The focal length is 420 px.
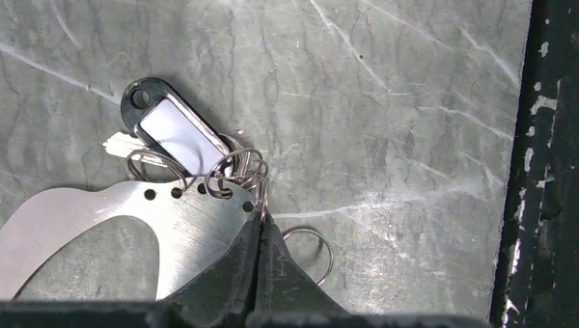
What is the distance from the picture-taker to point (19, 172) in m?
0.15

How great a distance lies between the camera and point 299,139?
0.16m

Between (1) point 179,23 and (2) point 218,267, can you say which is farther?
(1) point 179,23

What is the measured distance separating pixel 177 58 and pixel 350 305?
0.383 ft

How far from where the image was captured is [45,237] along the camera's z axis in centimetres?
15.3

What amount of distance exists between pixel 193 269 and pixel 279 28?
9.7 cm

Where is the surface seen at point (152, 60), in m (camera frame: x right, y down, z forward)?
(-0.050, -0.038, 0.154)

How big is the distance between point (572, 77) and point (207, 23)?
143mm

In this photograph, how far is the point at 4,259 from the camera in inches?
5.98

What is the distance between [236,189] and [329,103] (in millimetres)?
48

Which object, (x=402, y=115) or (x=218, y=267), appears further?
(x=402, y=115)

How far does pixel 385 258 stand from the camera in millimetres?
165

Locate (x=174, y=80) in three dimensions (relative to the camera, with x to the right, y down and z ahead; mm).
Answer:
(-43, -31, 155)

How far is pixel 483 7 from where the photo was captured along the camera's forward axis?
6.41 inches

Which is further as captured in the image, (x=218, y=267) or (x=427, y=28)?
(x=427, y=28)

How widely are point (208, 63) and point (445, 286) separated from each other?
12.8 centimetres

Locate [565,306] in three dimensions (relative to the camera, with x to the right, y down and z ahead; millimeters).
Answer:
(115, 59, 172)

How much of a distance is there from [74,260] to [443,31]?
16.6 centimetres

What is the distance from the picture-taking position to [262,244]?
0.12 meters

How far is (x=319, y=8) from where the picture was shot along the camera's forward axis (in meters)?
0.16

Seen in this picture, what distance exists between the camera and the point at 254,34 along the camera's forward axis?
15.6cm
